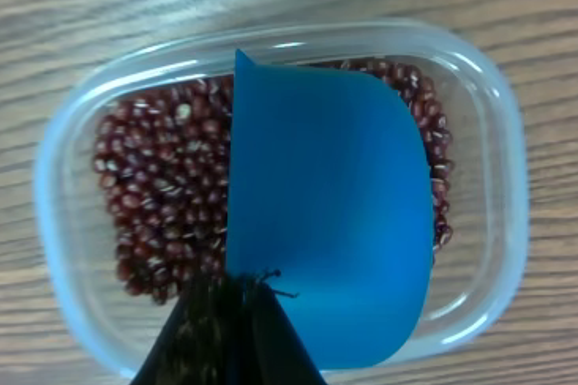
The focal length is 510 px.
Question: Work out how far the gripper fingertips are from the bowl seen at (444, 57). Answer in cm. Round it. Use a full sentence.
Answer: The distance from the fingertips to the bowl seen at (444, 57) is 11 centimetres.

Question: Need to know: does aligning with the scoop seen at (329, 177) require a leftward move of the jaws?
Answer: nope

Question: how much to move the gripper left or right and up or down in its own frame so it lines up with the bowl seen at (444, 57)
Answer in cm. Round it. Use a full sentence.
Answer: It's 6 centimetres right and 2 centimetres up in the gripper's frame.

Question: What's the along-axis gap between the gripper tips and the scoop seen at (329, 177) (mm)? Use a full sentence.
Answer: The scoop seen at (329, 177) lies ahead of the gripper tips, along the gripper axis, by 24 millimetres.

